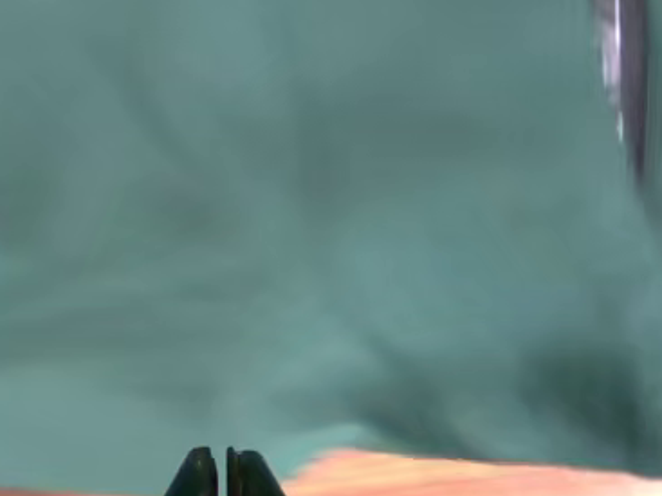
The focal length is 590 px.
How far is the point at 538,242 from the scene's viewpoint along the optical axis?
166 millimetres

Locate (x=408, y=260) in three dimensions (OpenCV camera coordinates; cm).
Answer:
(2.1, 0.4, 16.8)

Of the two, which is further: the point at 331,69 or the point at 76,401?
the point at 76,401

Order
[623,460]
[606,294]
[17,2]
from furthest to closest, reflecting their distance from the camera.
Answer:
[623,460]
[606,294]
[17,2]

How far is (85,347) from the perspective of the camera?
0.183 meters

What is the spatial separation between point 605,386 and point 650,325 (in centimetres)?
2.2

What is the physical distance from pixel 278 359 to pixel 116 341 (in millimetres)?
53

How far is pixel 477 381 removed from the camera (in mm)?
182

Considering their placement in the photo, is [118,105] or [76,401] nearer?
[118,105]

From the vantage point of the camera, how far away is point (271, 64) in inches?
5.86

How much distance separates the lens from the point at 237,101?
152mm

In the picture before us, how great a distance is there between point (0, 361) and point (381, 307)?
13.1 centimetres

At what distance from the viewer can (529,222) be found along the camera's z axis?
0.163 metres

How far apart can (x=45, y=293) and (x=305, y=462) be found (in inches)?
4.06

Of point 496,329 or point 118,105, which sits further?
point 496,329

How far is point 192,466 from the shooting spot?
0.264 ft

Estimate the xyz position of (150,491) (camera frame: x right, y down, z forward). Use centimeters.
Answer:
(-6.6, 9.0, 20.6)

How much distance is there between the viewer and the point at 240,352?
0.597ft

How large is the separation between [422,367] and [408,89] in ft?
0.267

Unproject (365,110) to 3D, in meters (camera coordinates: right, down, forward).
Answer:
(0.008, -0.035, 0.153)

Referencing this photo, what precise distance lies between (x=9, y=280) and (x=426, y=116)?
135mm

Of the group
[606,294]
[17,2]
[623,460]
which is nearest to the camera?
[17,2]

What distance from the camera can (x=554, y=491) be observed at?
197mm
